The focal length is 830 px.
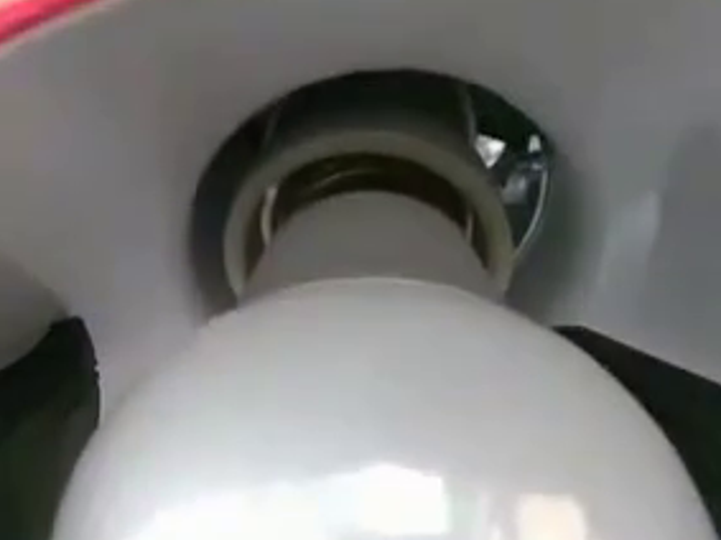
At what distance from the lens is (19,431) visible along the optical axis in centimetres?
7.5

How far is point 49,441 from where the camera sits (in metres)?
0.083

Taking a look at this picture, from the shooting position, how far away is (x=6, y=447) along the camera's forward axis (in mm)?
72

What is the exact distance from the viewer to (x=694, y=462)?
8.1cm

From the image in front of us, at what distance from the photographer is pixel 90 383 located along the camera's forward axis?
9.5 cm

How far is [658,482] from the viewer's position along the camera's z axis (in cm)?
7.4

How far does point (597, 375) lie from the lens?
0.081 meters
